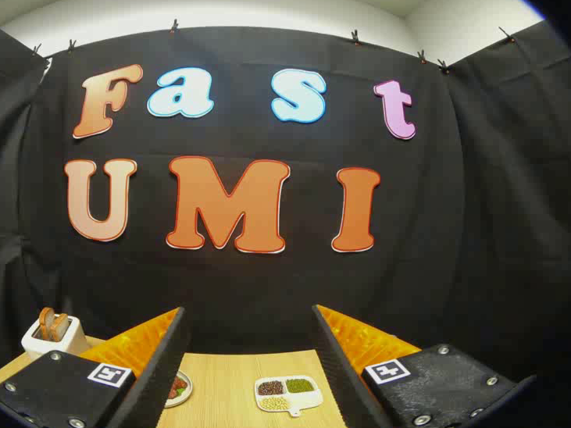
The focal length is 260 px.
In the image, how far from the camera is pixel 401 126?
859 mm

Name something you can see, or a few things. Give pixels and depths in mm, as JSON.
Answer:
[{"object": "small dish", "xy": [179, 388], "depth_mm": 440}, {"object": "white toaster", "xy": [55, 336], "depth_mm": 317}]

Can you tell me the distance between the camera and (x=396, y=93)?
2.821ft

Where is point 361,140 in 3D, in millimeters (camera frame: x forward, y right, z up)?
(818, 266, 284)

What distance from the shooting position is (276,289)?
75.7cm

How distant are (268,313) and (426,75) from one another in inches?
52.35

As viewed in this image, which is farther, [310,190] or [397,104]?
[397,104]

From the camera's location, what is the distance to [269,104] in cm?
76.2

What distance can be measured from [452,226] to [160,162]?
1119mm

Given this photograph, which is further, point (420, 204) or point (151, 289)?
point (420, 204)

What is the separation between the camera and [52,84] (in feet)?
1.975

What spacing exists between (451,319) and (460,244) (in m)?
0.413

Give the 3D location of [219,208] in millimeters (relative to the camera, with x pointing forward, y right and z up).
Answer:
(718, -188, 19)

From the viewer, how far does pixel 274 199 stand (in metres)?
0.746

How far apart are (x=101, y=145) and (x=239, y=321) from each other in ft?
2.659

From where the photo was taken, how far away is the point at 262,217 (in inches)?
29.12

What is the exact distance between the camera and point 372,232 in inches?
32.29

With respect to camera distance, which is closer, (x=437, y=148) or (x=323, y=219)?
(x=323, y=219)
